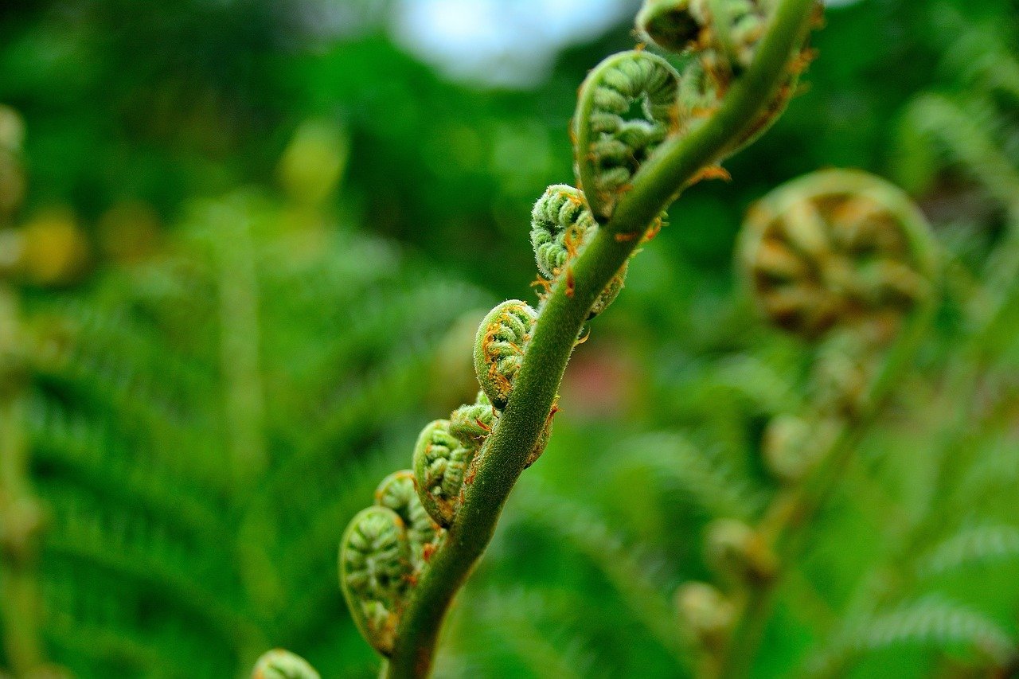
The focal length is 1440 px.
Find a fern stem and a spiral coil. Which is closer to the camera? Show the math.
Fern stem: pixel (814, 497), depth ≈ 33.9 cm
Spiral coil: pixel (837, 251), depth ≈ 37.3 cm
Compare the depths: 33.9 < 37.3
Closer: fern stem
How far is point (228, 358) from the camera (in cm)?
47.7
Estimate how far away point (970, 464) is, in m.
0.42
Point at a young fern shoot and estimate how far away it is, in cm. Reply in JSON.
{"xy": [865, 345], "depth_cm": 37.7}
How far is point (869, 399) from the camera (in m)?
0.34
